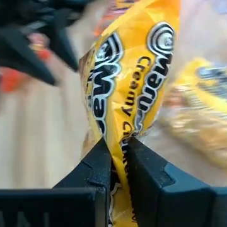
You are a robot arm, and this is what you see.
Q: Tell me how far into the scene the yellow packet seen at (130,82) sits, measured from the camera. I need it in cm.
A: Approximately 9.6cm.
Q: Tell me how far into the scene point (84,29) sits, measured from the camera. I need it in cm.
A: Approximately 45.9cm.
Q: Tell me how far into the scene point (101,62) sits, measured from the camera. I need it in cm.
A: Approximately 10.0cm.
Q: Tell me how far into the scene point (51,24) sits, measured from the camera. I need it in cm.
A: Approximately 24.2cm.
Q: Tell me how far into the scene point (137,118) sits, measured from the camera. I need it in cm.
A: Approximately 9.6cm.
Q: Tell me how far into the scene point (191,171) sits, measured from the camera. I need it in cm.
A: Approximately 26.8cm.
